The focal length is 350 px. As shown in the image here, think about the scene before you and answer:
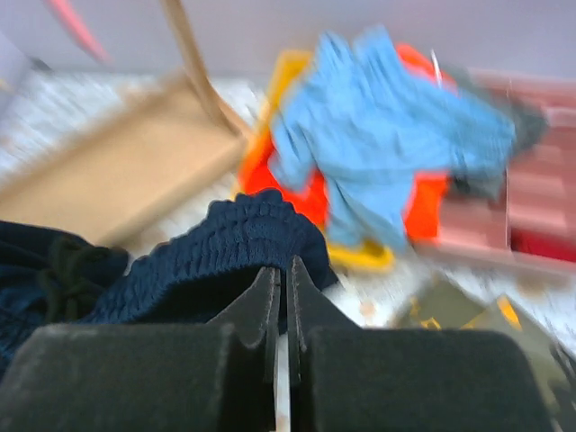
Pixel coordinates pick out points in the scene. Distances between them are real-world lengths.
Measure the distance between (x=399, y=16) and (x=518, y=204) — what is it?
362 mm

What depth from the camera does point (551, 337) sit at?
0.424 metres

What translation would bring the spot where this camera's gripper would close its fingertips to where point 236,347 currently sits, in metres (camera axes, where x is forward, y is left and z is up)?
(-0.109, 0.005, 0.005)

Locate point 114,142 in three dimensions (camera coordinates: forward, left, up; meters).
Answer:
(0.640, 0.316, 0.141)

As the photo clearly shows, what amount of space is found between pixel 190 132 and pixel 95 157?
0.578 feet

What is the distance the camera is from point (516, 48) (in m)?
0.607

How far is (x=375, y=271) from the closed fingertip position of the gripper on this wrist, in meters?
0.388

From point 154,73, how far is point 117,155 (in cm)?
20.9

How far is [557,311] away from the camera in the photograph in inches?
18.45

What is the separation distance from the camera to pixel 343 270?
1.695 ft

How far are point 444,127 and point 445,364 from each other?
458mm

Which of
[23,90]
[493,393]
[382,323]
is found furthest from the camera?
[23,90]

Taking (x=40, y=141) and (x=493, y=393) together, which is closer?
(x=493, y=393)

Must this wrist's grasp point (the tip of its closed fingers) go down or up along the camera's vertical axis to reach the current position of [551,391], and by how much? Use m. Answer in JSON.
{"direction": "down", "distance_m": 0.176}

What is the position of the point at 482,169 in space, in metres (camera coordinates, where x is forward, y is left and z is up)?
(0.444, -0.246, 0.064)

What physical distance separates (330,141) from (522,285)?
33.3 centimetres

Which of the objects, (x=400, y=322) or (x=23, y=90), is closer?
(x=400, y=322)

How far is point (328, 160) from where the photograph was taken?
1.606 ft

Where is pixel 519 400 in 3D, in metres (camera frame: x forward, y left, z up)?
(0.030, -0.020, -0.016)

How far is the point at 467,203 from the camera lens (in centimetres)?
48.9

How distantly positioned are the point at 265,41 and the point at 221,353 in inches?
28.36

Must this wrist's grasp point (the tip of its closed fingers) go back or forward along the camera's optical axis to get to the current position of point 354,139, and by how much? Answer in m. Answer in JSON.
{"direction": "forward", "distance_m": 0.326}

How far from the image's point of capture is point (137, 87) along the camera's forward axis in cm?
69.7

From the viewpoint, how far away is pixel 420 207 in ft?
1.446

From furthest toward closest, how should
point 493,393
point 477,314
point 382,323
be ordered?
1. point 382,323
2. point 477,314
3. point 493,393

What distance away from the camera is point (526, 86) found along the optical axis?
1.778 feet
